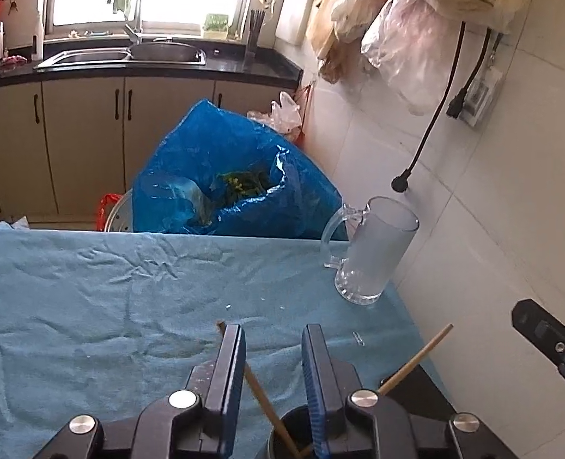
* **the surface at (355, 342) camera range:** 0.441 m
* **sensor-to-surface at (522, 36) distance:** 0.368 m
* **camera range to the surface at (506, 249):** 0.442 m
* **distance from camera to the surface at (151, 307):** 0.406 m
